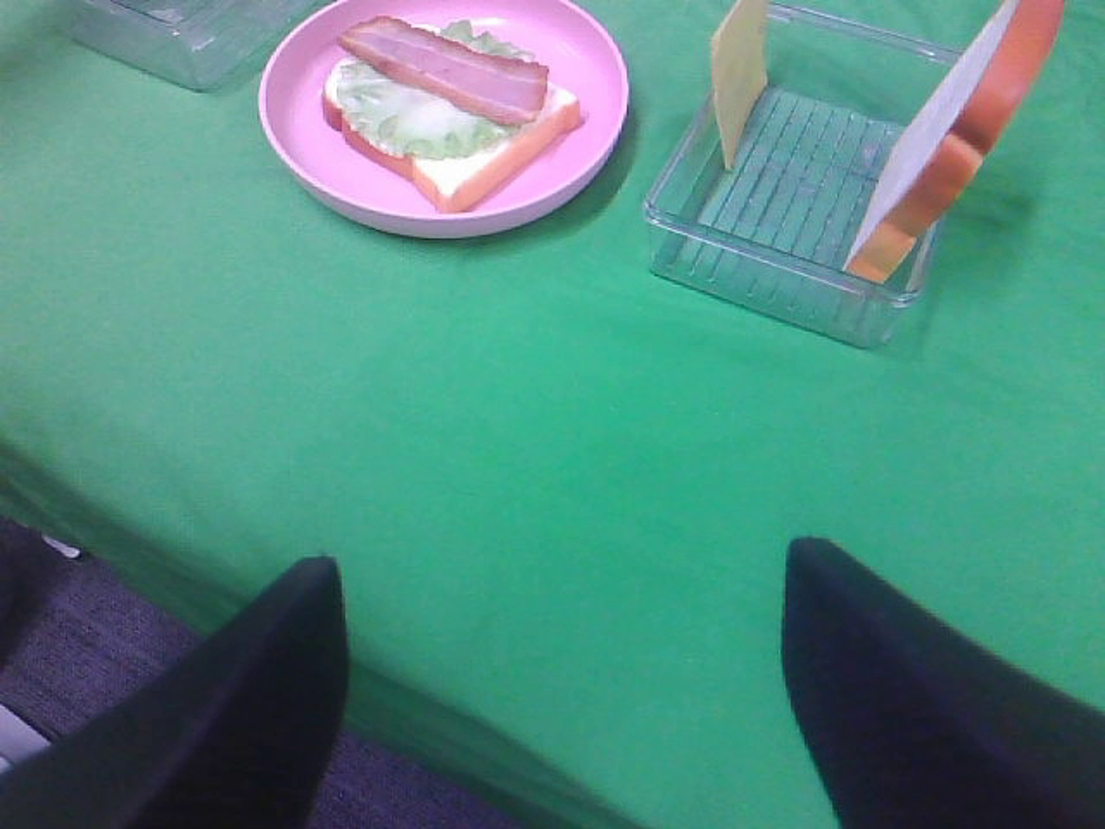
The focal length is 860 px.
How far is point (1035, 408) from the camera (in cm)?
40.9
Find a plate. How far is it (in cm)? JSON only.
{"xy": [570, 42], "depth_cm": 53.2}
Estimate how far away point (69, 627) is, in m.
0.985
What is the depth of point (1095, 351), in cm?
42.8
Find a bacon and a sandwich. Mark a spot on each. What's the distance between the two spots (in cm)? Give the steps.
Bacon: at (496, 87), depth: about 48.1 cm
Sandwich: at (451, 107), depth: about 48.0 cm
Difference across the image: about 2.8 cm
Depth difference = 48.1 - 48.0 = 0.1 cm
Straight-line distance = sqrt(difference across the image^2 + depth difference^2) = sqrt(2.8^2 + 0.1^2) = 2.8 cm
